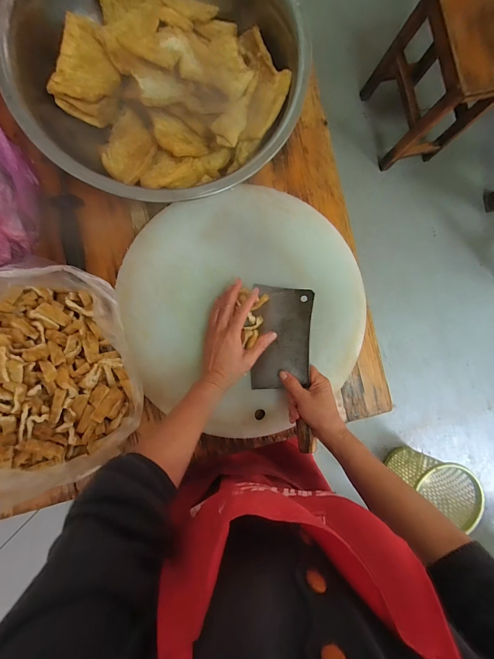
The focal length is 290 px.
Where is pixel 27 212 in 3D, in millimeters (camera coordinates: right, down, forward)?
(-301, -160, 404)

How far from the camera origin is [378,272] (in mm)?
1474

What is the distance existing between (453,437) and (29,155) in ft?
5.89

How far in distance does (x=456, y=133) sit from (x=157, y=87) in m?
1.41

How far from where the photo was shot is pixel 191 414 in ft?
1.24

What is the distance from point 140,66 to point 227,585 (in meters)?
0.59

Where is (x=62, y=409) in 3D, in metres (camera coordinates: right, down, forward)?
(-0.260, 0.113, 0.416)

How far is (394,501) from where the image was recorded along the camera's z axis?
33.0 cm

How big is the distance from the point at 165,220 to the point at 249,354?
0.26 m

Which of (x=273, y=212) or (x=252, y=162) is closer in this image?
(x=252, y=162)

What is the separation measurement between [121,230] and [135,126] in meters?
0.16

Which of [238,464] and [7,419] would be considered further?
[238,464]

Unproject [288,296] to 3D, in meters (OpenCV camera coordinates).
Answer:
(0.067, -0.053, 0.475)

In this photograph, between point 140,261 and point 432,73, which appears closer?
point 140,261

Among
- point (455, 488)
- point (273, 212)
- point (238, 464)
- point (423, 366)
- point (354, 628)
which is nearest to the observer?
point (354, 628)

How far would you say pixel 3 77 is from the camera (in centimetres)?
38.0

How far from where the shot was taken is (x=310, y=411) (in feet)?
1.39

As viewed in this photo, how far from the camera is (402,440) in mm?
1371

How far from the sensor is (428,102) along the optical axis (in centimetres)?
126.2

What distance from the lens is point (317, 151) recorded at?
0.53 m

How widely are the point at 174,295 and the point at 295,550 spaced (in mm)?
378

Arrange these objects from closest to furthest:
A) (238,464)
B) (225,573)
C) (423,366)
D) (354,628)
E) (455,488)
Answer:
(354,628) < (225,573) < (238,464) < (455,488) < (423,366)

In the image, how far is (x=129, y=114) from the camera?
18.17 inches
